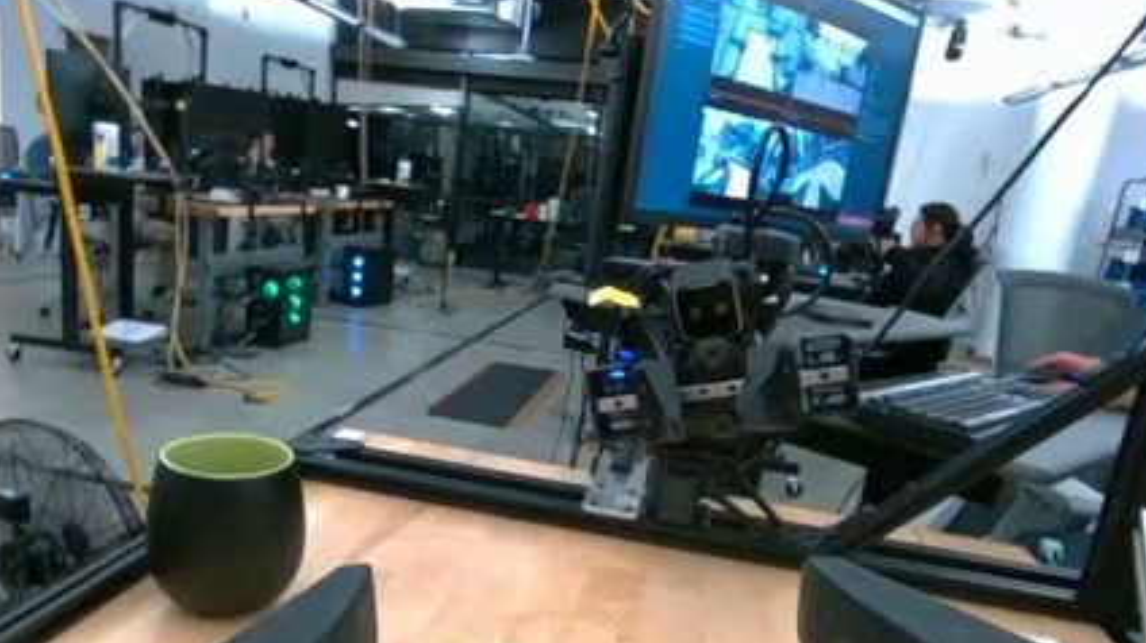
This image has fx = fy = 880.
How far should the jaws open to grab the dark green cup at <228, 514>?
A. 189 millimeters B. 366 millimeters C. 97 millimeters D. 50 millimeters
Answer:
C. 97 millimeters
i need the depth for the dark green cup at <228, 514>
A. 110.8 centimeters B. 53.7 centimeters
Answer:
B. 53.7 centimeters
